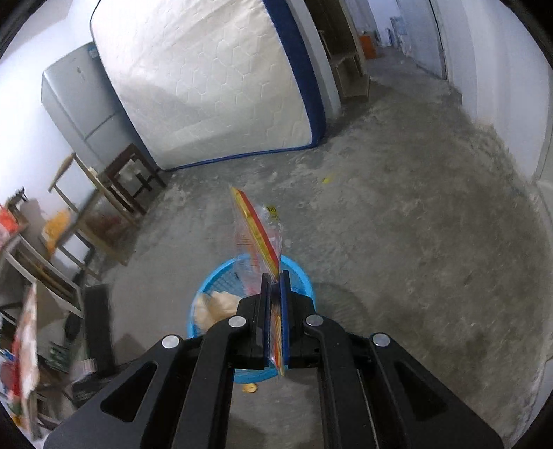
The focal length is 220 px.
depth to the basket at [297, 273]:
33 cm
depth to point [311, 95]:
88 cm
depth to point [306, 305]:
10 cm
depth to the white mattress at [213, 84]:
91 cm
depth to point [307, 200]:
78 cm
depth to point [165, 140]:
136 cm
